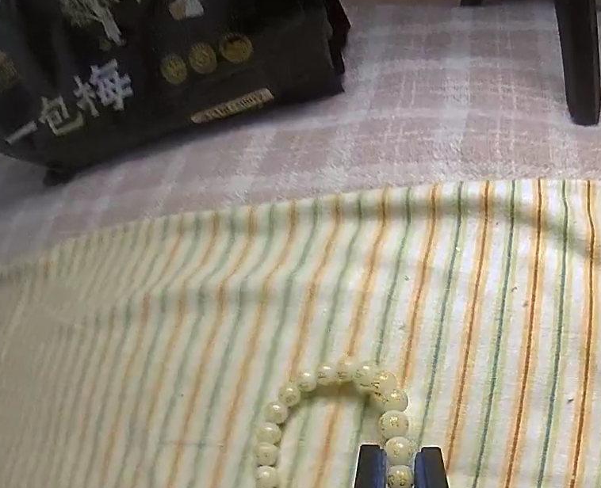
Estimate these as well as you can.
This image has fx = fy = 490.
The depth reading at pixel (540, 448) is 12 cm.
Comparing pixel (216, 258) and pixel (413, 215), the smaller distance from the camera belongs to pixel (413, 215).
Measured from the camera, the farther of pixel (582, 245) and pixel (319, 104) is pixel (319, 104).
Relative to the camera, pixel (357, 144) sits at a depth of 22 cm.
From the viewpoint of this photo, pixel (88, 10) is 22 cm away.
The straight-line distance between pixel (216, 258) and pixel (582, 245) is 14 cm.
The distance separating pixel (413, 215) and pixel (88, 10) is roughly 20 cm.
